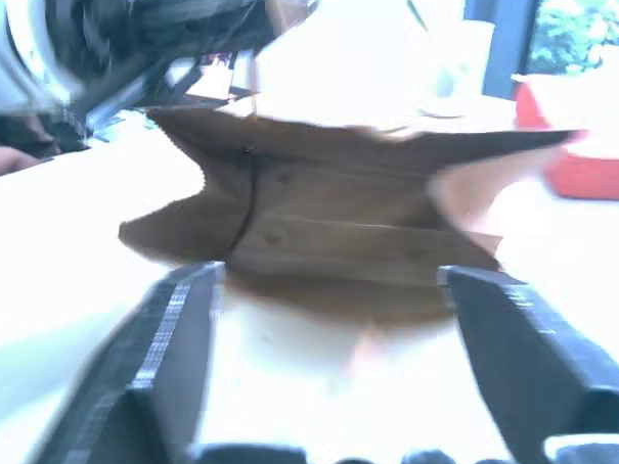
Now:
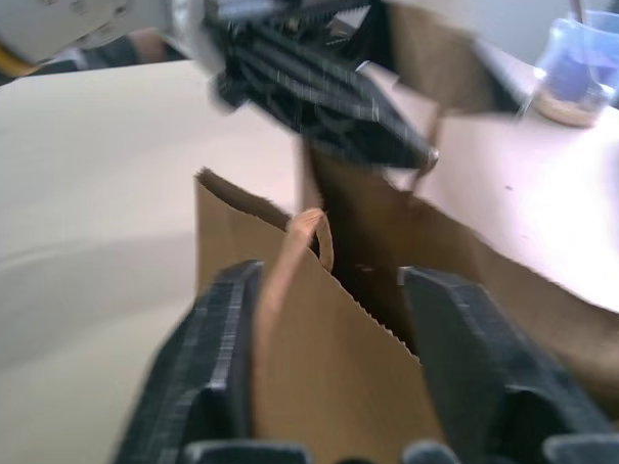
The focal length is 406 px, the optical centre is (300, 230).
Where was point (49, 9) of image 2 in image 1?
out of view
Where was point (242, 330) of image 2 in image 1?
on the gripper
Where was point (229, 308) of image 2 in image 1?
on the gripper
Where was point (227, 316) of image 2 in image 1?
on the gripper
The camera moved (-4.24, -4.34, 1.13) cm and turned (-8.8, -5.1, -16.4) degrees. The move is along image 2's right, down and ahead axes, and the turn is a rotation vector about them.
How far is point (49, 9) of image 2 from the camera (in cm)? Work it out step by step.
Match in image 1: out of view, so can't triangulate
Estimated depth ≈ 17.3 cm
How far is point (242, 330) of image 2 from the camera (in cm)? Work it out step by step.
Match in image 1: it moves with the camera, so can't triangulate
Estimated depth ≈ 6.8 cm
